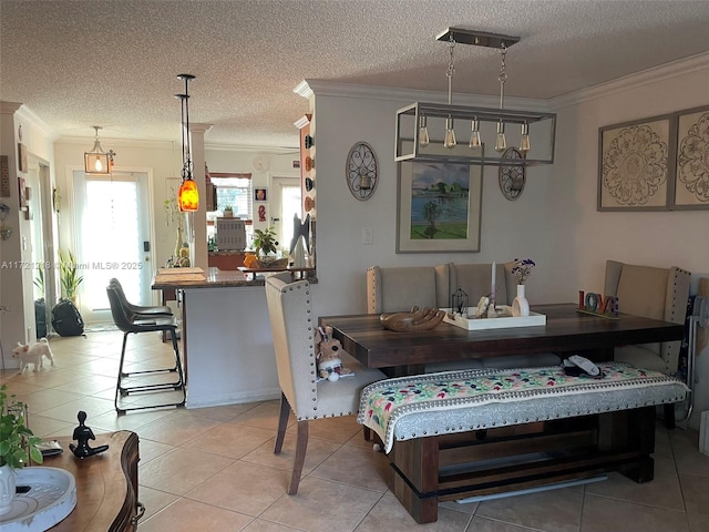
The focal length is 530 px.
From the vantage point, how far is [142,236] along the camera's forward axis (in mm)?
6879

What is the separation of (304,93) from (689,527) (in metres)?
3.41

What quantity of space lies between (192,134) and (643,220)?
4236 mm

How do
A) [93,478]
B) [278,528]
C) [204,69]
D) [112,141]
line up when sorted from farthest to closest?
1. [112,141]
2. [204,69]
3. [278,528]
4. [93,478]

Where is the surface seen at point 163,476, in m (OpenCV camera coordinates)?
(-0.99, 1.09, 2.77)

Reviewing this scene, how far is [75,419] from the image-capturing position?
3502mm

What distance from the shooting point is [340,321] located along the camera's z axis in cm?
304

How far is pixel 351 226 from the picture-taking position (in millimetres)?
4000

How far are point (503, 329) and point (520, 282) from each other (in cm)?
35

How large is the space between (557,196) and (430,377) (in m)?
2.44

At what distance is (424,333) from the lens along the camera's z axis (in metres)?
2.71

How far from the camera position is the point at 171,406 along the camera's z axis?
12.4ft

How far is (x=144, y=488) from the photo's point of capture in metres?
2.64

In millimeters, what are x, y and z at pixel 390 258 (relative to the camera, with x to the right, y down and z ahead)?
(278, -56, 4129)

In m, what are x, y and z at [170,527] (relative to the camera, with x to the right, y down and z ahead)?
(-0.80, 1.13, 2.32)

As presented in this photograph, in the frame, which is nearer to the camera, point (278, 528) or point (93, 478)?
point (93, 478)

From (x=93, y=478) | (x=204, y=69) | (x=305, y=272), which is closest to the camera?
(x=93, y=478)

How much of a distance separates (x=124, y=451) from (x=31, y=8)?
1989mm

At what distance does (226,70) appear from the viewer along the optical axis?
3.41m

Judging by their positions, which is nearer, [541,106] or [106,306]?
[541,106]

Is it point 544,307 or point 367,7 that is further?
point 544,307

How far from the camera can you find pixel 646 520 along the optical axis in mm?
2346

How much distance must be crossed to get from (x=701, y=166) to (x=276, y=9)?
103 inches
